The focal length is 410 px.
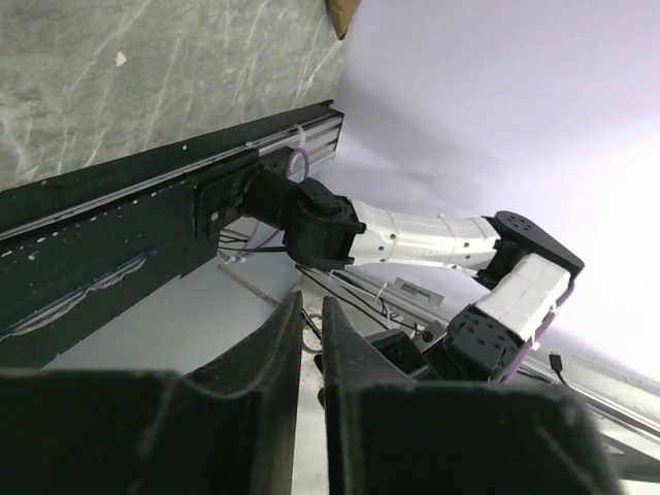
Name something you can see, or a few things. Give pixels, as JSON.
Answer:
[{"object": "small wire ring", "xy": [307, 338]}]

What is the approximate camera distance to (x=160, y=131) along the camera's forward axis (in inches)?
13.31

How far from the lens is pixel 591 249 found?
65.2 centimetres

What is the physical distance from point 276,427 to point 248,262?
1.784 feet

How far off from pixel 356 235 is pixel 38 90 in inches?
11.92

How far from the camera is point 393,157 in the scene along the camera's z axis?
2.336 ft

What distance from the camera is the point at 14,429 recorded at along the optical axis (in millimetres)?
31

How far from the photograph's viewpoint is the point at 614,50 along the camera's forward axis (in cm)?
53.2

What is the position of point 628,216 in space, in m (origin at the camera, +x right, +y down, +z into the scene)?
(0.459, -0.052, 0.611)

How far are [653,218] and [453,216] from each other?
11.46 inches

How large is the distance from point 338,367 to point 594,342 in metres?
0.809

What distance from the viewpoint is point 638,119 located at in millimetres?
554

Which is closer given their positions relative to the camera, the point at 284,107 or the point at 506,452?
the point at 506,452

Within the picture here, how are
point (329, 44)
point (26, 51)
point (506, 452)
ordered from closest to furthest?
point (506, 452), point (26, 51), point (329, 44)

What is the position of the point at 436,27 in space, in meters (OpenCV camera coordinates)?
(0.162, -0.334, 0.601)

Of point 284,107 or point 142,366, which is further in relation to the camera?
point 284,107

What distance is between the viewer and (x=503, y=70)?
1.939 ft

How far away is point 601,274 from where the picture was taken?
2.171ft
